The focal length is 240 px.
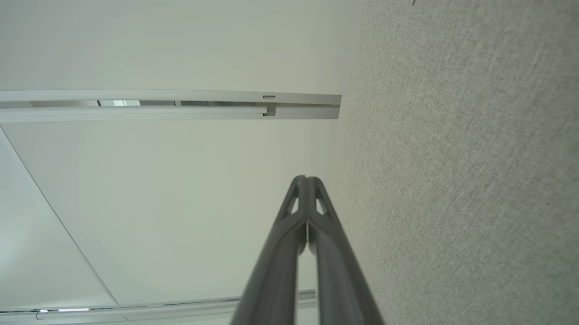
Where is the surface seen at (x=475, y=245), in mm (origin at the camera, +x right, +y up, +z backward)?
(116, -52, -144)

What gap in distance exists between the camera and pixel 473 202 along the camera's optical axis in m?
0.145

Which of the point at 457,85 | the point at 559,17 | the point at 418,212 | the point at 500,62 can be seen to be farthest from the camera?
the point at 418,212

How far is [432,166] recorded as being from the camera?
0.605ft

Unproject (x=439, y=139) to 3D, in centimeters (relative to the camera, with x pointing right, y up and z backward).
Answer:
(11.2, 1.7, -17.6)

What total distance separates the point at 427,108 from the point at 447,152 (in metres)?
0.042

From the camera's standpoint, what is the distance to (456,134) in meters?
0.160

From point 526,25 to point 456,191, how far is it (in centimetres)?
10.2

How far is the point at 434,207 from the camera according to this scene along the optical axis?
0.182 meters

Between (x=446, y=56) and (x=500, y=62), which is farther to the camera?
(x=446, y=56)

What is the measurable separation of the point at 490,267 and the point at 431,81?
0.442 ft

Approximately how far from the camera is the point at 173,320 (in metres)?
1.014

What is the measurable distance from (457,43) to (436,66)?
2.2cm

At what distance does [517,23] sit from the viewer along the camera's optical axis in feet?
0.379

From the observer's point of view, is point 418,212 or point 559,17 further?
point 418,212

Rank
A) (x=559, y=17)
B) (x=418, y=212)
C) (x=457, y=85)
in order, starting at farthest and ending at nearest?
(x=418, y=212), (x=457, y=85), (x=559, y=17)

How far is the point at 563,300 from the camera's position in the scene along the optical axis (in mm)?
95

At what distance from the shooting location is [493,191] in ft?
0.431

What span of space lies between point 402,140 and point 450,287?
12.4 cm

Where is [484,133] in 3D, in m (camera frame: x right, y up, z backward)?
(0.116, 0.017, -0.137)

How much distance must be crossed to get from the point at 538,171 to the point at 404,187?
0.389 ft

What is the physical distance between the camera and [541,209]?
0.347 ft

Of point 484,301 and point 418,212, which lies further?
point 418,212
